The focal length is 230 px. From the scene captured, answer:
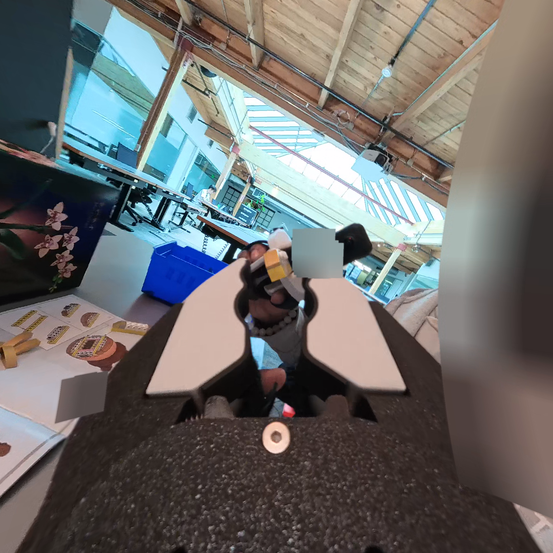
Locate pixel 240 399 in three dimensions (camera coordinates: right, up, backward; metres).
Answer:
(-0.035, -0.121, -0.228)

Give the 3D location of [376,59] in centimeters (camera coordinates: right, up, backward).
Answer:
(125.1, 270.8, -289.9)

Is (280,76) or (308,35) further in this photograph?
(280,76)

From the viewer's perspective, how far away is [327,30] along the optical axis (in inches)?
113.60

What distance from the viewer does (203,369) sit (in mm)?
68

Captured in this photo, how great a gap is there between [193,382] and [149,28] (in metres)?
5.96

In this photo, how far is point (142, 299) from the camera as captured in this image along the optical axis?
484mm

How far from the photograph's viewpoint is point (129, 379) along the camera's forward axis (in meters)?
0.07

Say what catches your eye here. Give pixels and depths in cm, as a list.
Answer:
- yellow brick assembly [276, 265]: 13.3 cm
- open instruction booklet [39, 383]: 23.6 cm
- blue bin [182, 270]: 49.4 cm
- tabletop [125, 269]: 57.9 cm
- tan-and-white brick assembly [130, 327]: 36.8 cm

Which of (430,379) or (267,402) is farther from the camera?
(267,402)

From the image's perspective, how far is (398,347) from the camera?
0.242 feet

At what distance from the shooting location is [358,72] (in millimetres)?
3223

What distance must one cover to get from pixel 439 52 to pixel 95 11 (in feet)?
17.29

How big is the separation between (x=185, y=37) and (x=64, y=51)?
16.564 ft

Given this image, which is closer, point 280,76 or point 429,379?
point 429,379

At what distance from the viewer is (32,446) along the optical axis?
0.608 feet

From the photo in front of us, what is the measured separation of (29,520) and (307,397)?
245 mm

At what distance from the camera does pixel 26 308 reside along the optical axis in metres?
0.31
